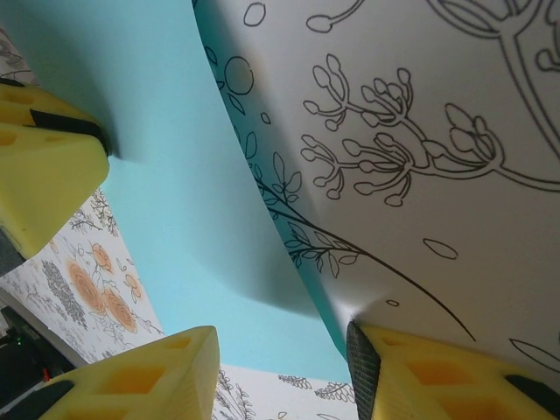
Using depth, how far is the spot at (379, 330) from the sheet located at (175, 174)? (in cm) Number only.
=> 8
Which of the spot at (479, 301) or the sheet located at (175, 174) is the shorter distance from the camera?
=> spot at (479, 301)
Taking 15 centimetres as the threshold, is the spot at (363, 396) beyond it from the camera?
=> no
